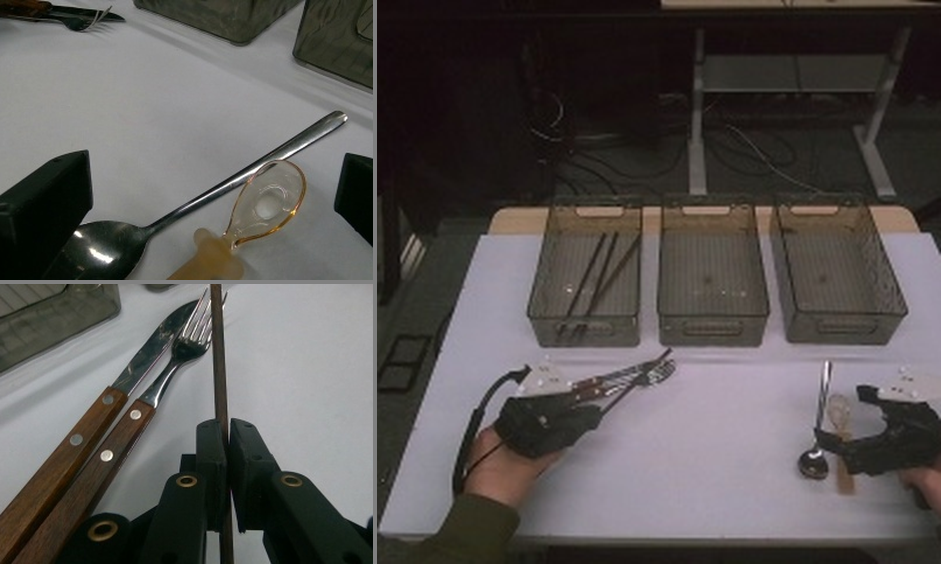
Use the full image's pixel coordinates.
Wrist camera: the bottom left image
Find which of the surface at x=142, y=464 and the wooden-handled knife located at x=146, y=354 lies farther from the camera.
wooden-handled knife located at x=146, y=354
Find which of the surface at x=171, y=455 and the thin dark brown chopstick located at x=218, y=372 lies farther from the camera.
surface at x=171, y=455
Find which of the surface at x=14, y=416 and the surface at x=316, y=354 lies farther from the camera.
surface at x=316, y=354
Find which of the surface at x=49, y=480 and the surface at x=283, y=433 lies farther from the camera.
surface at x=283, y=433
